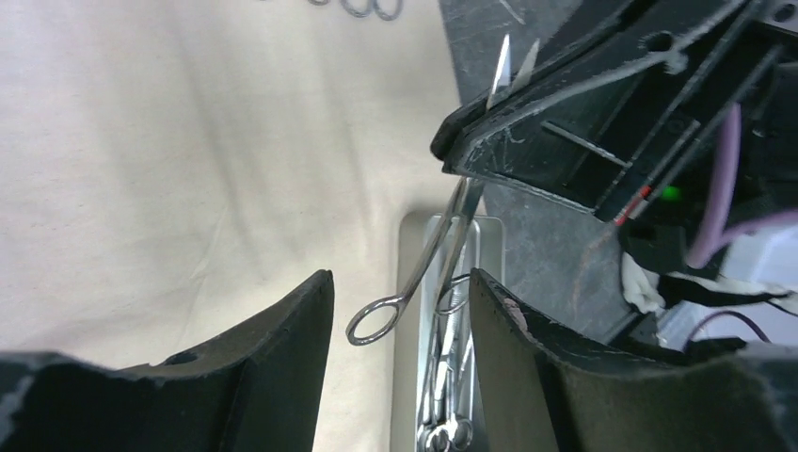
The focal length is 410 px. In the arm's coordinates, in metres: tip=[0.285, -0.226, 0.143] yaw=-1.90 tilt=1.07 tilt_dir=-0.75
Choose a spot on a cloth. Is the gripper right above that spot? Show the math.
Cloth: at (220, 169)
Going straight down, the gripper lands at: (279, 265)
Error right in the image ≈ -0.036 m
Error up in the image ≈ 0.055 m
Image right, in the arm's axes = (cos(yaw), sin(yaw)) = (cos(-1.90), sin(-1.90)) = (-0.323, -0.946)
Image up, in the arm's axes = (-sin(yaw), cos(yaw)) = (0.946, -0.323)
Move = error right × image right + error up × image up = -0.036 × (-0.323, -0.946) + 0.055 × (0.946, -0.323) = (0.064, 0.016) m
New position = tip + move = (0.285, -0.226) + (0.064, 0.016) = (0.349, -0.210) m
Length of the move = √(0.064² + 0.016²) = 0.066 m
Lined up (within 0.02 m)? 0.066 ≥ 0.02, so no
